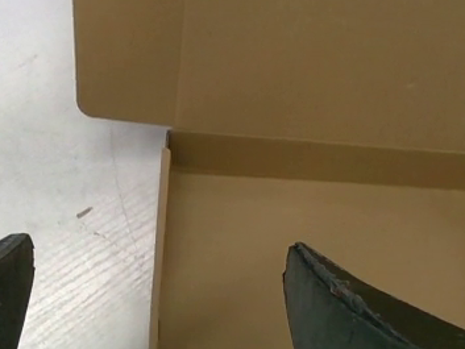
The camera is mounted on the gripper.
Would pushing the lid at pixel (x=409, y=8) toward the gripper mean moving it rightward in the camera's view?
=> no
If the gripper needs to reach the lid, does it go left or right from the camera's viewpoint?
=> right
